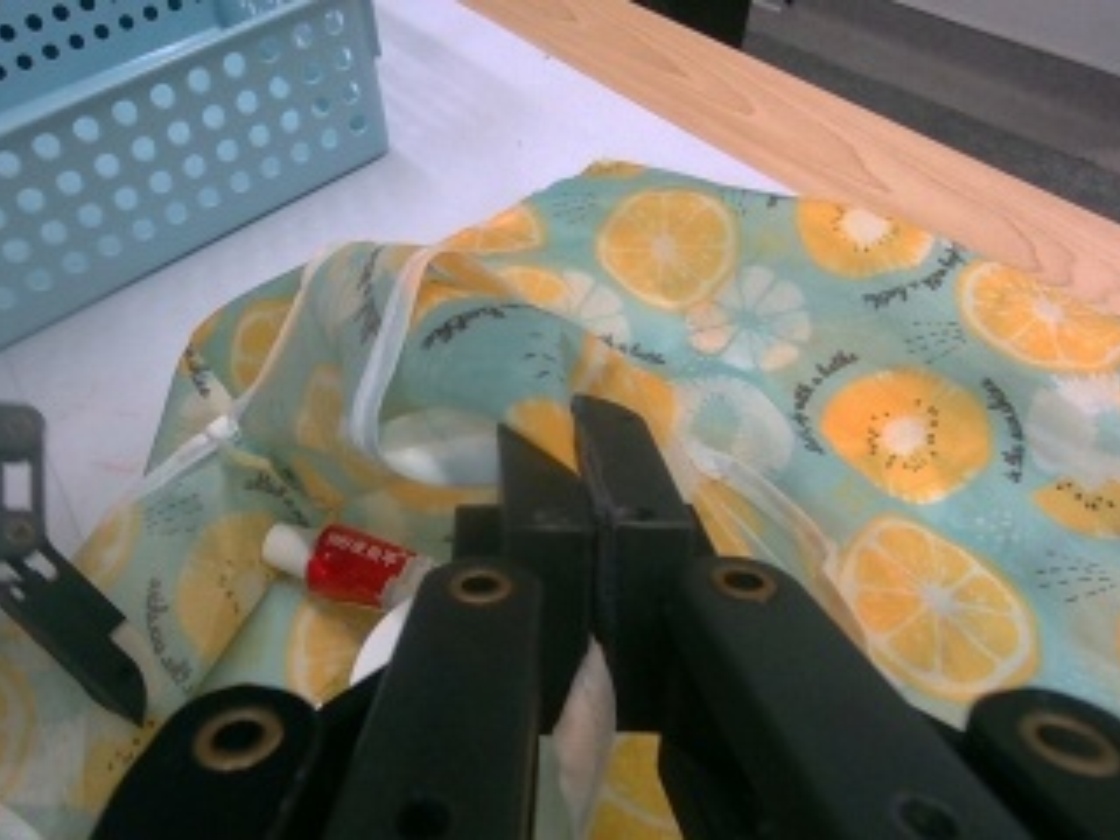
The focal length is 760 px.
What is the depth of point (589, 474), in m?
0.091
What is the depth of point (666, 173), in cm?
29.7
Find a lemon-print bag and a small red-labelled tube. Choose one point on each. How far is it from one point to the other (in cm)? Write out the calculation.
Lemon-print bag: pixel (943, 439), depth ≈ 23.2 cm
Small red-labelled tube: pixel (358, 568), depth ≈ 21.0 cm
Gap in the image plane ≈ 17.9 cm
Depth gap = 23.2 − 21.0 = 2.2 cm
Straight-line distance = √(gap in the image plane² + depth gap²) = √(17.9² + 2.2²) = 18.0 cm
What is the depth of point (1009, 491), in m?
0.220
